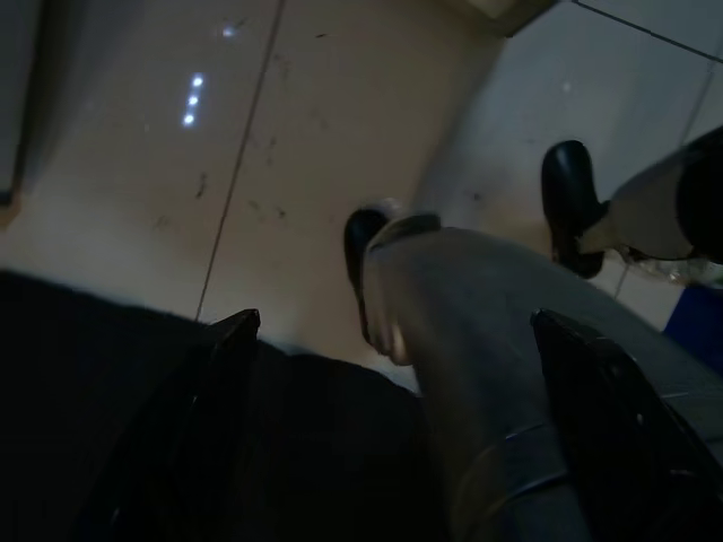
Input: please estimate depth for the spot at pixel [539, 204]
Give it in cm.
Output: 63.2 cm or so.
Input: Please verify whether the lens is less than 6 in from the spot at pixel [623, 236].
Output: Nope.
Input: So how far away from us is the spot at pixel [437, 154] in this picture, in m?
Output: Close to 0.606 m.
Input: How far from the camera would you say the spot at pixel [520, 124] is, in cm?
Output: Around 60.3 cm.
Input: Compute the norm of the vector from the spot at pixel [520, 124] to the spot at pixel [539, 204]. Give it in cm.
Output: Around 11.4 cm.
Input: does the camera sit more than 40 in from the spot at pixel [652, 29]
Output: Nope.
